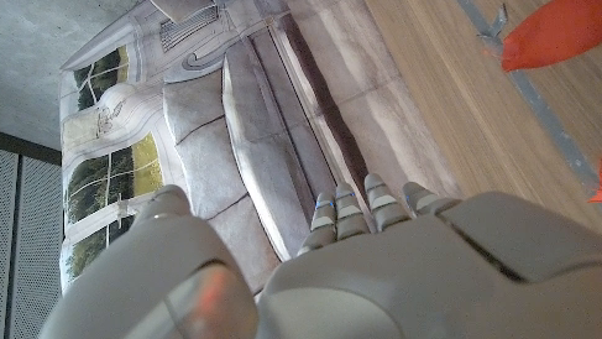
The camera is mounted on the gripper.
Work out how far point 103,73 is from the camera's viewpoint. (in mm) roughly 827 millimeters
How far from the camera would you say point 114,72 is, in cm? roughly 81.8 centimeters
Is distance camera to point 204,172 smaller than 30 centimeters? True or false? false
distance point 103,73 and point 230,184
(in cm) roughly 59.0 centimeters
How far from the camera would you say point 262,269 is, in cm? roughly 51.7 centimeters
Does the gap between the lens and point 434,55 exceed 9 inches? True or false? true
